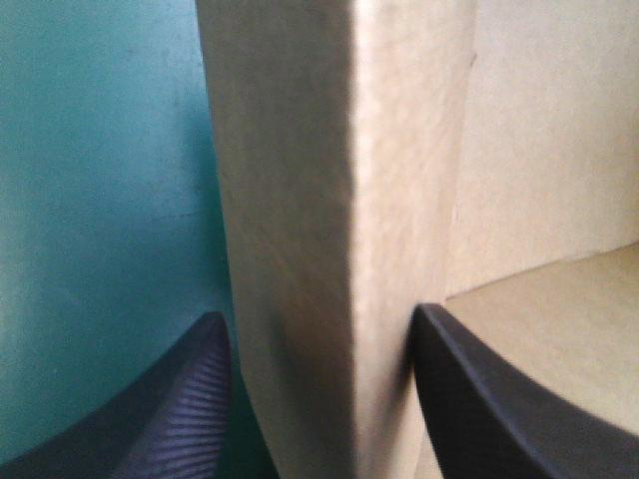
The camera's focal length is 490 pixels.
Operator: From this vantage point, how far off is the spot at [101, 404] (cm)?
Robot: Approx. 25.7 cm.
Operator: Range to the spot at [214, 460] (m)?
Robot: Approx. 0.103 m.
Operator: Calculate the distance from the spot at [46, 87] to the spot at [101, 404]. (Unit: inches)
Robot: Approx. 6.4 in.
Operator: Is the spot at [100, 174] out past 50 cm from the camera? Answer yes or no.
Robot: No.
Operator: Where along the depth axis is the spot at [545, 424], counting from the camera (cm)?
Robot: Approx. 6.9 cm.
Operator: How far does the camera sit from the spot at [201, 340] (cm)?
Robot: Approx. 9.9 cm.
